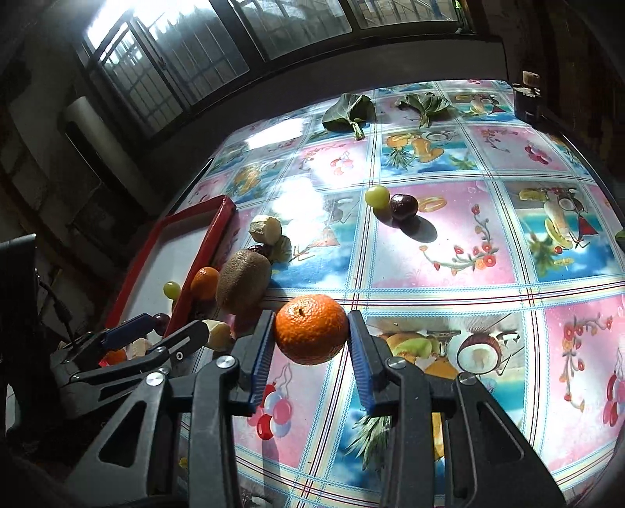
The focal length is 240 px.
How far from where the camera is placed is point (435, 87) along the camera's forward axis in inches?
13.78

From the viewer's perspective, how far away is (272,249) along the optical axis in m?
0.26

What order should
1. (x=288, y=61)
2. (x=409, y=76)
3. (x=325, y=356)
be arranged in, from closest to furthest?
(x=325, y=356) → (x=409, y=76) → (x=288, y=61)

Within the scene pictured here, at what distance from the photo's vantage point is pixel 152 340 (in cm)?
24.1

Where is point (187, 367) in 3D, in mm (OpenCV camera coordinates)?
(-124, 111, 202)

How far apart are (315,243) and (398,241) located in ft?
0.27

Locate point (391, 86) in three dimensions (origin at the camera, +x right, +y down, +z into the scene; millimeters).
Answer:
(181, -378, 408)

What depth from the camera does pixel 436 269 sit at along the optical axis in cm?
16.9

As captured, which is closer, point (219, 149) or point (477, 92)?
point (477, 92)

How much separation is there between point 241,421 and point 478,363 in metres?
0.18

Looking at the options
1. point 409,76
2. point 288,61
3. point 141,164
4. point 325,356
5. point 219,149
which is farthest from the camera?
point 141,164

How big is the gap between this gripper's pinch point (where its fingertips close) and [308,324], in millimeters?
29

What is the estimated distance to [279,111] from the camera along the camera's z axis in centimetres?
116.5

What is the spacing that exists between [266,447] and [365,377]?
122 millimetres

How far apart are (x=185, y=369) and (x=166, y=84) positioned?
1860 mm

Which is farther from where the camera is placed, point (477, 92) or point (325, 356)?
point (477, 92)

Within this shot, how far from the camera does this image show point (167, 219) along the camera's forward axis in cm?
39.9

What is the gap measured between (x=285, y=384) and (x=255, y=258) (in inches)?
4.30

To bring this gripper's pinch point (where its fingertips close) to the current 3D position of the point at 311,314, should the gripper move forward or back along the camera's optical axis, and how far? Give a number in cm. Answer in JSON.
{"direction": "back", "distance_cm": 2.5}

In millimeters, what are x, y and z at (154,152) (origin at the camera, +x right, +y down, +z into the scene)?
(-1224, -829, 1474)

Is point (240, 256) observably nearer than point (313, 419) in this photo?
No

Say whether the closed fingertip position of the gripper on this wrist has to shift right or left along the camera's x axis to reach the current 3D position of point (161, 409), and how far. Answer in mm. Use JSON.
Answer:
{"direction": "left", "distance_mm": 45}

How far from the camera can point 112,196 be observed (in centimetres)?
128.3

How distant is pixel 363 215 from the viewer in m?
0.23

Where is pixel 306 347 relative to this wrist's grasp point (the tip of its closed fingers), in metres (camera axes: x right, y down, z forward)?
(-0.002, 0.002, -0.030)

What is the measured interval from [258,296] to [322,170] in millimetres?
199

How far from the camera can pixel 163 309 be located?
271 mm
